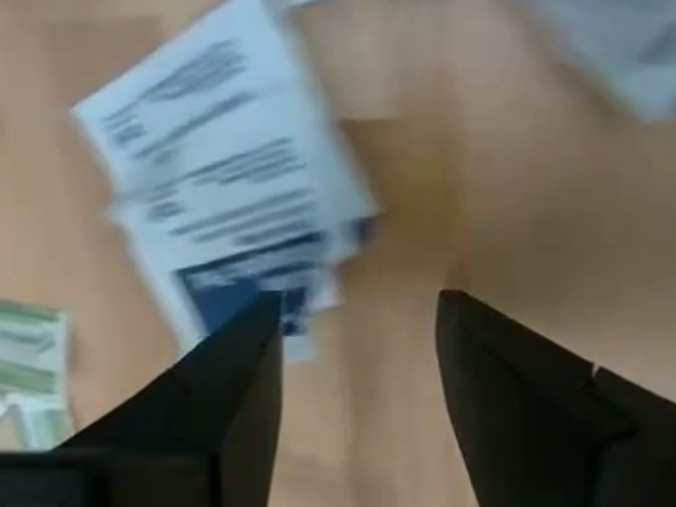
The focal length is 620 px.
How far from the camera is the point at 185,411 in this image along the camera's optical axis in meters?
0.065

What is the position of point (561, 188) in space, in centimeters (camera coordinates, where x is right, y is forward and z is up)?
(3.6, 10.1, 1.1)

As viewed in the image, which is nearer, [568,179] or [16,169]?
[568,179]

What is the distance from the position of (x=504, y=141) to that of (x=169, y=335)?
83mm

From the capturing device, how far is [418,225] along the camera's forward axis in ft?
0.364

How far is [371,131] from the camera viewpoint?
10.7cm

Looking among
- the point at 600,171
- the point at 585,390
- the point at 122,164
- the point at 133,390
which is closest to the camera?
the point at 585,390

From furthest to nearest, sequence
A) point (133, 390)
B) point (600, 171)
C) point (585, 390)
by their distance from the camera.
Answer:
1. point (133, 390)
2. point (600, 171)
3. point (585, 390)

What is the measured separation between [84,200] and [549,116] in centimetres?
9.6

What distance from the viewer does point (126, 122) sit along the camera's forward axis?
0.391 ft

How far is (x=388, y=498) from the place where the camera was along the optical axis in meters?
0.136

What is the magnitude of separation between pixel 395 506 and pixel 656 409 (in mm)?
81

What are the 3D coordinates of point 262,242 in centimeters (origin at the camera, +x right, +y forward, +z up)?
(-1.5, 12.1, 0.2)

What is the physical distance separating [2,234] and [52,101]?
0.126 ft

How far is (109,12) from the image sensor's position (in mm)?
114

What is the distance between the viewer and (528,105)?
98 millimetres

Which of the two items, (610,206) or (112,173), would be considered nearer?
(610,206)

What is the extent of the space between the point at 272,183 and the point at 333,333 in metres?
0.033

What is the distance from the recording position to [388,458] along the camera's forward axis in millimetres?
132

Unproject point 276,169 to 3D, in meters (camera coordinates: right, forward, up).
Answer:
(-0.011, 0.114, 0.016)

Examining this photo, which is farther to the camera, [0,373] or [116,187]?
[0,373]

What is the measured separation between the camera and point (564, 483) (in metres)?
0.067

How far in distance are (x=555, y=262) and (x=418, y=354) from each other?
1.23 inches
